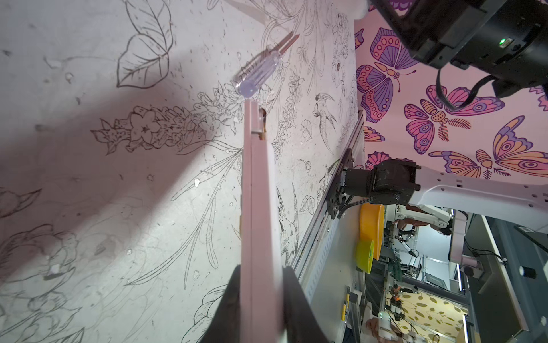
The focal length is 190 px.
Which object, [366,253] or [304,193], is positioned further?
[366,253]

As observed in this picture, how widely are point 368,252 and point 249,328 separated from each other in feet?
2.46

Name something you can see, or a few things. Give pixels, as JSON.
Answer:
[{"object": "clear-handled screwdriver", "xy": [257, 71]}]

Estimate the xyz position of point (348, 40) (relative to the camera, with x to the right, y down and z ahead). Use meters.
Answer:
(0.214, -0.297, 0.481)

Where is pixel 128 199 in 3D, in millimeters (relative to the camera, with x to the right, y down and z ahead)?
(-85, 19, 122)

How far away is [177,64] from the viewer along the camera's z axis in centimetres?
14.0

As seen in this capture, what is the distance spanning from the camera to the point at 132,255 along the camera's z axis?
126 millimetres

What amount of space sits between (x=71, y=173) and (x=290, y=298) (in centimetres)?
12.2

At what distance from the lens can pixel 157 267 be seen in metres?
0.14

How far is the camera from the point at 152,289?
0.454ft

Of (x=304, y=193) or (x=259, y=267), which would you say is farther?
(x=304, y=193)

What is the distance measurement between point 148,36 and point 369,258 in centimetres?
82.0

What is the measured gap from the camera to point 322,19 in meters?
0.34

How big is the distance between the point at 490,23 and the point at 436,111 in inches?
19.75

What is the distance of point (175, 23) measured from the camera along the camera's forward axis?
13.7 cm

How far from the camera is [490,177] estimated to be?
0.59 metres

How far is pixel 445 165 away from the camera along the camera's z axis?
635 millimetres

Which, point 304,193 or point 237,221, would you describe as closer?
point 237,221
